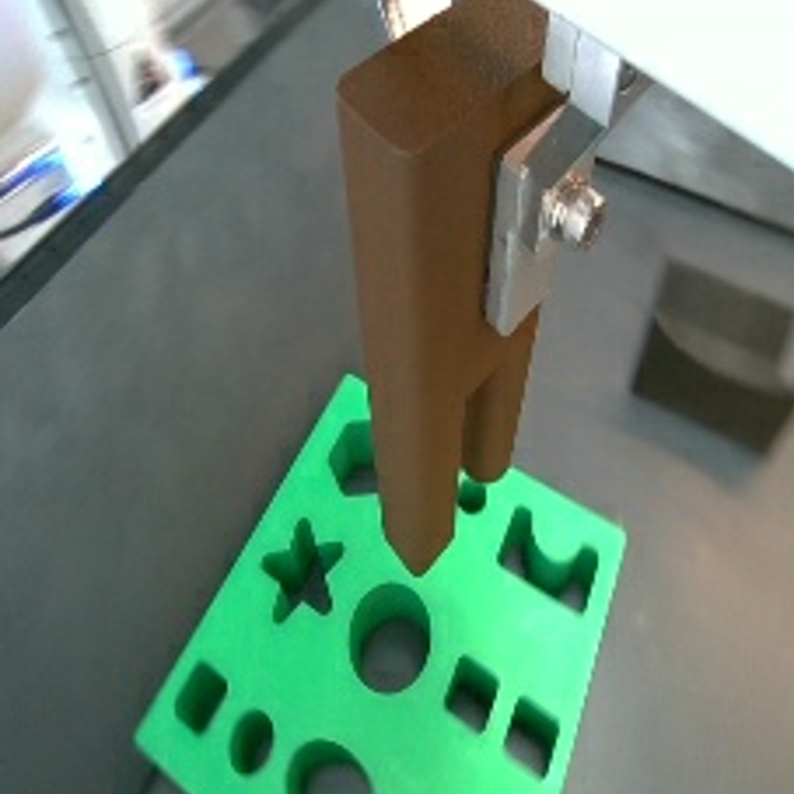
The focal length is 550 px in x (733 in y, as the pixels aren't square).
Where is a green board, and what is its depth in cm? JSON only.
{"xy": [295, 676], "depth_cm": 33.5}
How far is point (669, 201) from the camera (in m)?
0.609
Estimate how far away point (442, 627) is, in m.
0.347
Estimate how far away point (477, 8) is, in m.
0.129
